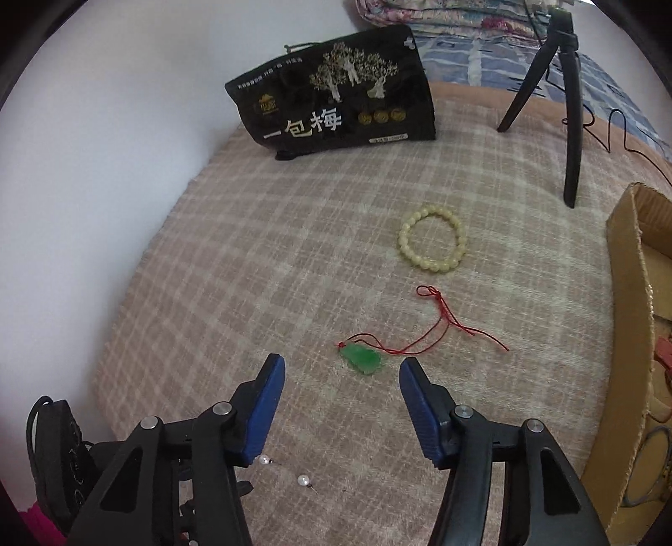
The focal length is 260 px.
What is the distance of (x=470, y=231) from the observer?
189mm

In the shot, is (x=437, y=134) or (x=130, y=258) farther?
(x=130, y=258)

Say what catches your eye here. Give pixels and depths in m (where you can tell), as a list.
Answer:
- cardboard box [630,319]
- black snack bag [336,113]: 0.249 m
- green jade pendant [363,358]: 0.177 m
- pale yellow bead bracelet [433,242]
- red cord [445,319]
- black tripod [573,105]

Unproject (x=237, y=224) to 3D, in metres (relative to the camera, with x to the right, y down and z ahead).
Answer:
(-0.126, -0.083, 0.297)

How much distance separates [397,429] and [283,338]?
0.115m

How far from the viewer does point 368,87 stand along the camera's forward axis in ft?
0.690

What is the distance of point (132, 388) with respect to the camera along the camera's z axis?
0.261m

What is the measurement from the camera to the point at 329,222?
244mm

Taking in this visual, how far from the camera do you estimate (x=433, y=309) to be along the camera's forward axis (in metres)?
0.175

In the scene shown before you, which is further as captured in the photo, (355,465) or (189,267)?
(189,267)

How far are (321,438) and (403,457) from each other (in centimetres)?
5.9

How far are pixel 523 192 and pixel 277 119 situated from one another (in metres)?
0.292

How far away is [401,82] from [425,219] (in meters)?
0.151

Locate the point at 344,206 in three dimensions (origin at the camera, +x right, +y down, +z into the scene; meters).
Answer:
(0.006, -0.085, 0.247)

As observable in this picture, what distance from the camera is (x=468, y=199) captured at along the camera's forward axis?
0.202 metres

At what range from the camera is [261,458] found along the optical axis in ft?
0.550

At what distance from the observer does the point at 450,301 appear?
17.3 centimetres
